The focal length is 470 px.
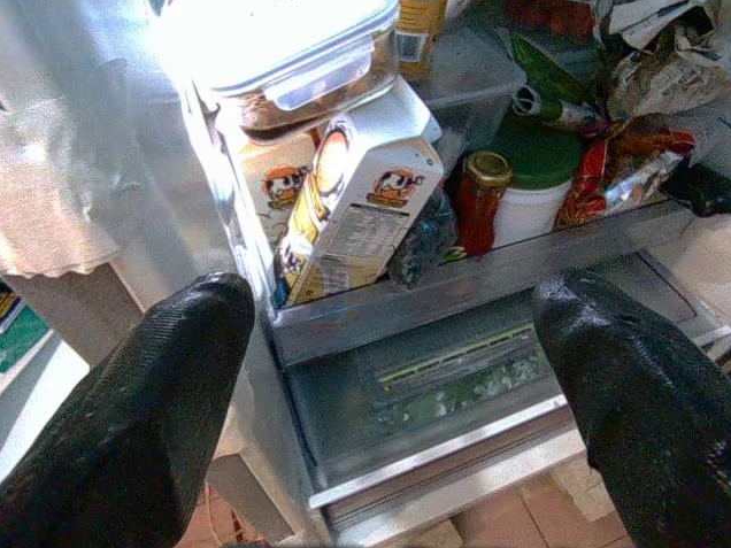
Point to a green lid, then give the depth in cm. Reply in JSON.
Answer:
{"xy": [536, 156], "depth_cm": 40.9}

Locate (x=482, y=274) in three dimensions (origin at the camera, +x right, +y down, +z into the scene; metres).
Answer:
(0.114, 0.000, 0.459)

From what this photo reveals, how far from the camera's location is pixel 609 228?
0.463 meters

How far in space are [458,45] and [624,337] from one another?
15.26 inches

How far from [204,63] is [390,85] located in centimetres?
12.2

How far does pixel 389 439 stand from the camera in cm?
44.8

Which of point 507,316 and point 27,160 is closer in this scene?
point 27,160

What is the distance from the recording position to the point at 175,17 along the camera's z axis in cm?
23.9

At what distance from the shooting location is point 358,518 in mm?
617

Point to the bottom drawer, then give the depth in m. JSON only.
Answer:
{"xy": [456, 388], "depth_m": 0.481}

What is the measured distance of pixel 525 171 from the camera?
401 millimetres

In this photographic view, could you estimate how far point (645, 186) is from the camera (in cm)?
43.3

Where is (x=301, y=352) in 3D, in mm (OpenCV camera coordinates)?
(-60, 73, 439)

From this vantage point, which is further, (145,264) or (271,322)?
(271,322)

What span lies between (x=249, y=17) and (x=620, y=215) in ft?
1.273

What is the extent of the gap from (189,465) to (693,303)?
0.605 metres

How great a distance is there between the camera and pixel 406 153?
1.026ft

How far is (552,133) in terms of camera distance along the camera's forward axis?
16.56 inches

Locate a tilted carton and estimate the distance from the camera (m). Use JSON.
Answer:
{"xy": [348, 209], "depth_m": 0.333}

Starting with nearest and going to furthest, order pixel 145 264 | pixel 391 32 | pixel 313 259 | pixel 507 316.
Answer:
pixel 145 264 → pixel 391 32 → pixel 313 259 → pixel 507 316

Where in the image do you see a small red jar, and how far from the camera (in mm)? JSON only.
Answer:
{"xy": [481, 198], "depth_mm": 390}
